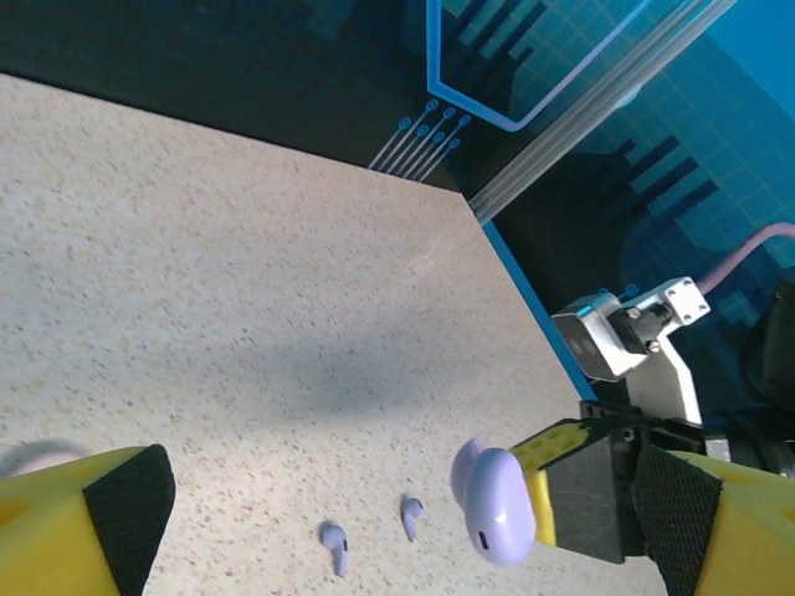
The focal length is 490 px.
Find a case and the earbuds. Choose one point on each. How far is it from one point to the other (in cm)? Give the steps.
Case: at (498, 502), depth: about 19.8 cm
Earbuds: at (333, 545), depth: about 34.1 cm
Difference in the image plane: about 12.6 cm
Depth difference = 34.1 - 19.8 = 14.3 cm
Total distance = sqrt(difference in the image plane^2 + depth difference^2) = sqrt(12.6^2 + 14.3^2) = 19.1 cm
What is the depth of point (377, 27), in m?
0.51
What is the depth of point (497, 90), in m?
0.67
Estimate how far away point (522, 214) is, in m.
0.86
